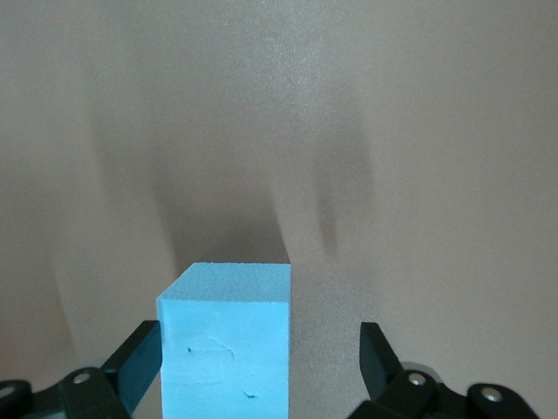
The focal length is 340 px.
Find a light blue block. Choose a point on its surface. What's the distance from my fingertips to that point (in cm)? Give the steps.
Where the fingertips would meet: at (260, 341), depth ≈ 16.4 cm
Light blue block: at (223, 313), depth ≈ 15.0 cm
Ahead = object depth - fingertip depth = 15.0 - 16.4 = -1.4 cm
Right of the fingertips ≈ -1.5 cm
Down from the fingertips ≈ -1.8 cm
Total distance = √(ahead² + right² + down²) = √((-1.4)² + (-1.5)² + (-1.8)²) = 2.7 cm
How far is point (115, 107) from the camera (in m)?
0.20
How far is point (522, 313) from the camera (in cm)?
20.7
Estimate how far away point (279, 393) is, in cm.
15.4
